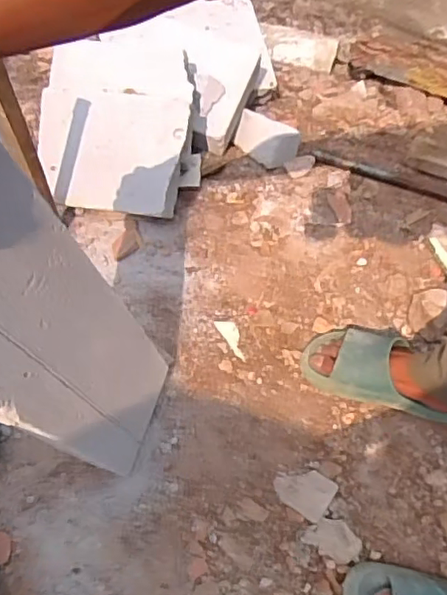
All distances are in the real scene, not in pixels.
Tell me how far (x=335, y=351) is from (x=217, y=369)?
20.7cm

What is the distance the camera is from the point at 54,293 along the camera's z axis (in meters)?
0.574

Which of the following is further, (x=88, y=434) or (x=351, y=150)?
(x=351, y=150)

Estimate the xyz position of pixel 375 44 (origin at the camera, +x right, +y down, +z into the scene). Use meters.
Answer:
(0.324, -0.544, 1.373)

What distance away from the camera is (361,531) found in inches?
35.55

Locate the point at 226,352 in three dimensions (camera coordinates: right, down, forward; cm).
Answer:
(0.3, 10.1, 101.5)

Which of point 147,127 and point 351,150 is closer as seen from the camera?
point 147,127

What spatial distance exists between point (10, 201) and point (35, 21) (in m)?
0.207

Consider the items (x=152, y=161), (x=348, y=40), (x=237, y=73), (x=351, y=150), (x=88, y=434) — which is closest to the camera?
(x=88, y=434)

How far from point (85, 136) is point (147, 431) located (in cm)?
53.8

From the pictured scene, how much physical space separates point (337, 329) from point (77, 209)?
538 millimetres

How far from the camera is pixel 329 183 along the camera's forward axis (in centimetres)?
122.2

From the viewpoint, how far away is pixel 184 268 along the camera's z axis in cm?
107.4

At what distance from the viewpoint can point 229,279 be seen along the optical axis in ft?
3.568

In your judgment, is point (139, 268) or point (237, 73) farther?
point (237, 73)

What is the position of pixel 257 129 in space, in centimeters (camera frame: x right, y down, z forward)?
(6.4, -33.6, 122.7)

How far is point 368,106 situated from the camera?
4.551ft

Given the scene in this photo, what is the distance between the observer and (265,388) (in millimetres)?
1004

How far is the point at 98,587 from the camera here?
2.625ft

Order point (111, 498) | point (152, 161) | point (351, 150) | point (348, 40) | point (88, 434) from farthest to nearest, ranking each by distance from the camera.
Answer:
1. point (348, 40)
2. point (351, 150)
3. point (152, 161)
4. point (111, 498)
5. point (88, 434)

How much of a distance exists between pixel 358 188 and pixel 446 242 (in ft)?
0.657

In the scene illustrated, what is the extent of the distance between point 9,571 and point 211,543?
0.317 meters

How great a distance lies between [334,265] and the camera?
1.138 meters
